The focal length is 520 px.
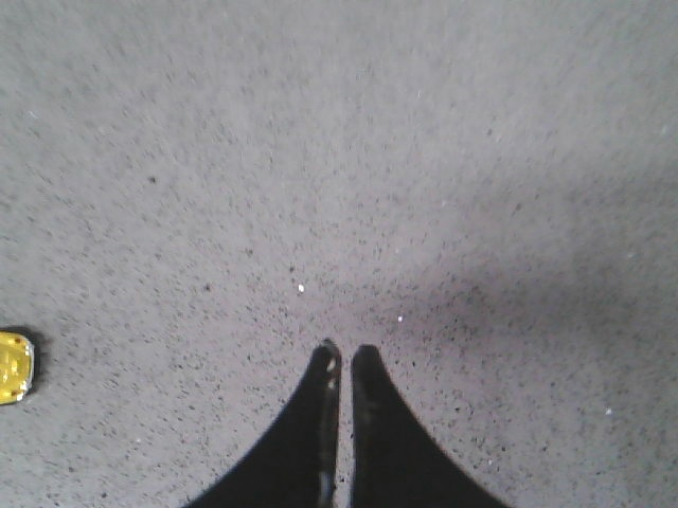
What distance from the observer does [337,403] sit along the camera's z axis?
0.088m

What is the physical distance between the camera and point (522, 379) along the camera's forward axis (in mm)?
344

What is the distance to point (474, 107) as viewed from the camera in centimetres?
40.2

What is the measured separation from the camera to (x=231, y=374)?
34.6 cm

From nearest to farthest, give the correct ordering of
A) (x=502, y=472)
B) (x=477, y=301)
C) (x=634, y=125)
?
(x=502, y=472), (x=477, y=301), (x=634, y=125)

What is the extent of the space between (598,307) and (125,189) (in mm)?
346

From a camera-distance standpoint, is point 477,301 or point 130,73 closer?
point 477,301

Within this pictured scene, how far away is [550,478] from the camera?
0.328m

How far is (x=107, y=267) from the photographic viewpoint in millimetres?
367

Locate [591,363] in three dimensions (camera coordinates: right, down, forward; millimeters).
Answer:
(165, 80, 348)

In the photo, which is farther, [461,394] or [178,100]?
[178,100]

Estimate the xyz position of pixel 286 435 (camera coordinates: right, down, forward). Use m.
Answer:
(-0.008, 0.029, 0.078)

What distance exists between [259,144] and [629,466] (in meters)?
0.332

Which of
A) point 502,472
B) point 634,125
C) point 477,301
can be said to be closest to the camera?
point 502,472

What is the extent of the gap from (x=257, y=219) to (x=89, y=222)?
12.1 centimetres

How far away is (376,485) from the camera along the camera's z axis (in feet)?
0.220

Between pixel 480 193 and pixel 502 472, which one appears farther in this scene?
pixel 480 193

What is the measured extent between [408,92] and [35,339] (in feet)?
1.052

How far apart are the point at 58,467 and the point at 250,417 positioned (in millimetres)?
123

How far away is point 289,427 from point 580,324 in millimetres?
324

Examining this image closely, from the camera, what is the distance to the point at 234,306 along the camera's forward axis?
359 millimetres

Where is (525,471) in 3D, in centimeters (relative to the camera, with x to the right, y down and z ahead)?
(11.5, 14.4, 32.9)

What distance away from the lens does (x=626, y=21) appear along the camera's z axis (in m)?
0.423
